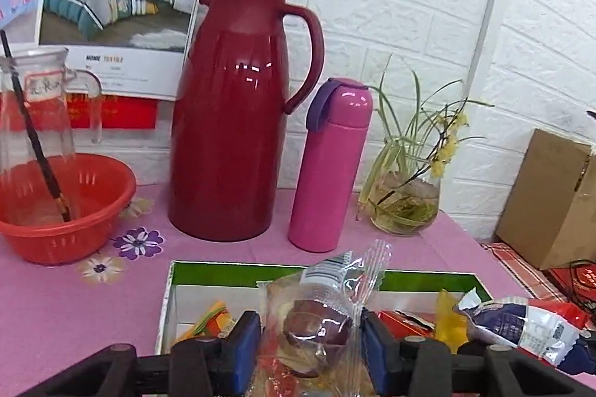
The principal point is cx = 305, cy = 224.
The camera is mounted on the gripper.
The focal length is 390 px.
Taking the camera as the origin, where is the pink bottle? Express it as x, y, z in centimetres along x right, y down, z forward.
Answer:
(2.1, -6.8, 40.8)
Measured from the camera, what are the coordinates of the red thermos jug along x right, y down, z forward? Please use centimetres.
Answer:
(-7.5, -12.2, 39.0)
